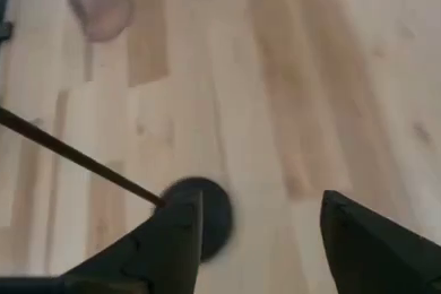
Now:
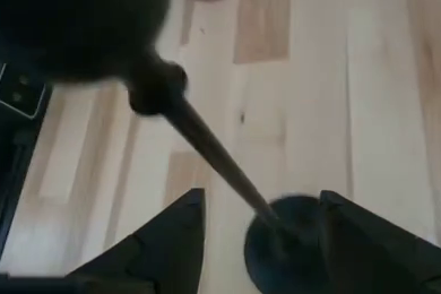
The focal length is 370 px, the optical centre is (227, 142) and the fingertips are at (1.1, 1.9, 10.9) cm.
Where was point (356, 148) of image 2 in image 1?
[225, 134]
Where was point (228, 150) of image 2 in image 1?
[132, 158]
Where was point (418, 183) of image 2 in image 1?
[271, 150]
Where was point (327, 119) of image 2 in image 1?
[202, 116]
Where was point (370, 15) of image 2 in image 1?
[225, 30]
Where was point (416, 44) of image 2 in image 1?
[259, 47]
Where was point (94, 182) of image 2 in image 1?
[29, 210]
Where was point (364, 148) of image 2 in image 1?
[231, 132]
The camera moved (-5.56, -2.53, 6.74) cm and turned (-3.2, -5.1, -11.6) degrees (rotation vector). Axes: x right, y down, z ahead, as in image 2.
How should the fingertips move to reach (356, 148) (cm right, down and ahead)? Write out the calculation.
Same point in image 1: (225, 134)
Lens distortion: small
Without the rotation = (225, 134) rotated by (3.2, 5.1, 11.6) degrees = (262, 116)
Shift in x = 262 - 356 = -94 px
Pixels from centre = 262 - 227 = 35 px
Depth = (focal length * move right - pixels from centre * move ahead) / shift = (370 * (-5.56) - 35 * 6.74) / (-94) = (-2057.2 - 235.9) / (-94) = -2293.1 / (-94) = 24.4 cm
Right of the camera = (x - centre x) * depth / focal length = (356 - 227) * 24.4 / 370 = 8.5 cm
Down from the camera = (y - centre y) * depth / focal length = (148 - 142) * 24.4 / 370 = 0.4 cm
From the fingertips = (right, down, depth) - fingertips = (8.5, 0.4, 24.4) - (1.1, 1.9, 10.9) = (7.4, -1.5, 13.5) cm
Between the fingers? no
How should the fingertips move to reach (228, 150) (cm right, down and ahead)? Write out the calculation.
Same point in image 1: (132, 158)
Lens distortion: small
Without the rotation = (132, 158) rotated by (3.2, 5.1, 11.6) degrees = (167, 122)
Shift in x = 167 - 228 = -61 px
Pixels from centre = 167 - 227 = -60 px
Depth = (focal length * move right - pixels from centre * move ahead) / shift = (370 * (-5.56) - (-60) * 6.74) / (-61) = (-2057.2 - (-404.4)) / (-61) = -1652.8 / (-61) = 27.1 cm
Right of the camera = (x - centre x) * depth / focal length = (228 - 227) * 27.1 / 370 = 0.1 cm
Down from the camera = (y - centre y) * depth / focal length = (150 - 142) * 27.1 / 370 = 0.6 cm
From the fingertips = (right, down, depth) - fingertips = (0.1, 0.6, 27.1) - (1.1, 1.9, 10.9) = (-1.0, -1.3, 16.2) cm
Between the fingers? no
